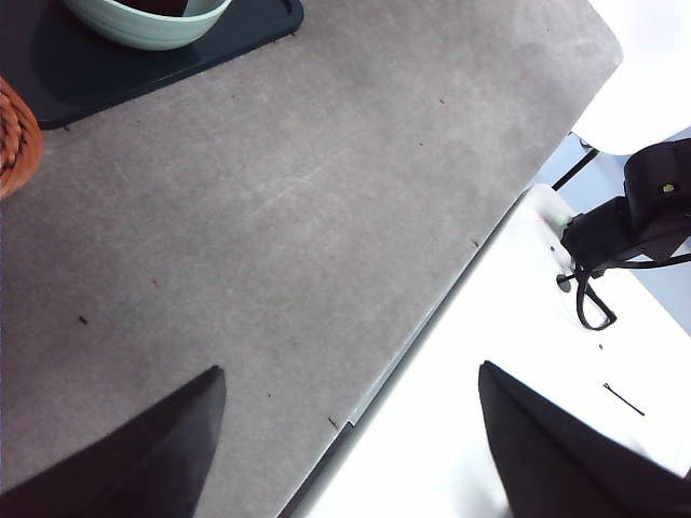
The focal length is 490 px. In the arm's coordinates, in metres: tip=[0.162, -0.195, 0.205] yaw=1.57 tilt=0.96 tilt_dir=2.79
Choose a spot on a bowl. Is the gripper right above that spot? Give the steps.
Bowl: pixel (129, 27)
Where the gripper would land: (205, 466)
Offset right in the image ≈ -0.093 m
Offset up in the image ≈ 0.238 m
Image right, in the arm's axes = (cos(yaw), sin(yaw)) = (cos(1.57), sin(1.57)) = (0.001, 1.000)
Image up, in the arm's axes = (-sin(yaw), cos(yaw)) = (-1.000, 0.001)
Move = offset right × image right + offset up × image up = -0.093 × (0.001, 1.000) + 0.238 × (-1.000, 0.001) = (-0.238, -0.093) m
Target = tip + move = (0.162, -0.195) + (-0.238, -0.093) = (-0.076, -0.288) m
Length of the move = √((-0.238)² + (-0.093)²) = 0.256 m
Lined up (within 0.02 m)? 0.256 ≥ 0.02, so no
